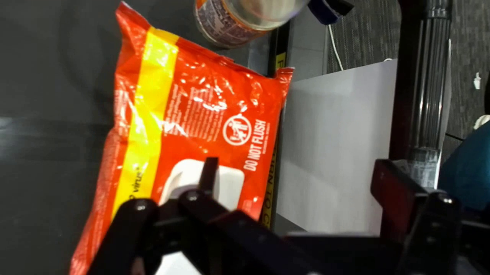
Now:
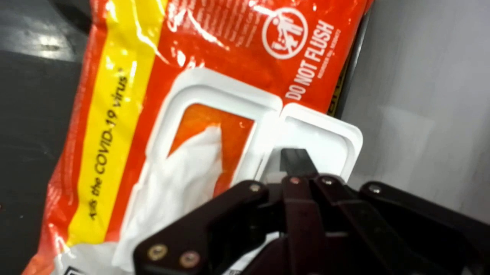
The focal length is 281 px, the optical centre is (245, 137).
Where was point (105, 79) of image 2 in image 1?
[126, 175]
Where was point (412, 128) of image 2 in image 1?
[333, 172]
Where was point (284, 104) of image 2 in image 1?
[244, 173]
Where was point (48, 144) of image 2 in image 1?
[65, 228]
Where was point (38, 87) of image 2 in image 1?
[59, 185]
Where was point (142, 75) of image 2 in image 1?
[151, 169]
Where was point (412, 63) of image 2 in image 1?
[323, 126]
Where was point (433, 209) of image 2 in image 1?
on the gripper
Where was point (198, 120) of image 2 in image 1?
hidden
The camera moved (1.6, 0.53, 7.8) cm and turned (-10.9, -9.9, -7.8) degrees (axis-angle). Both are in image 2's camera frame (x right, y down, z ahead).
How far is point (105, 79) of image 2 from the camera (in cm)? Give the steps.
Match in image 1: (126, 175)
Lens distortion: small
Without the rotation = (126, 175) rotated by (10.9, 9.9, 7.8) degrees = (180, 108)
Shift in x = 180 - 105 = 75 px
Pixels from centre = 180 - 245 = -65 px
Depth = (focal length * move right - pixels from centre * move ahead) / shift = (281 * 1.6 - (-65) * 7.8) / 75 = (449.6 - (-507)) / 75 = 956.6 / 75 = 12.8 cm
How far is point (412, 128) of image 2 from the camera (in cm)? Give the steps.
Match in image 1: (333, 172)
Lens distortion: small
Without the rotation = (333, 172) rotated by (10.9, 9.9, 7.8) degrees = (386, 135)
Shift in x = 386 - 412 = -26 px
Pixels from centre = 386 - 245 = 141 px
Depth = (focal length * move right - pixels from centre * move ahead) / shift = (281 * 1.6 - 141 * 7.8) / (-26) = (449.6 - 1099.8) / (-26) = -650.2 / (-26) = 25.0 cm
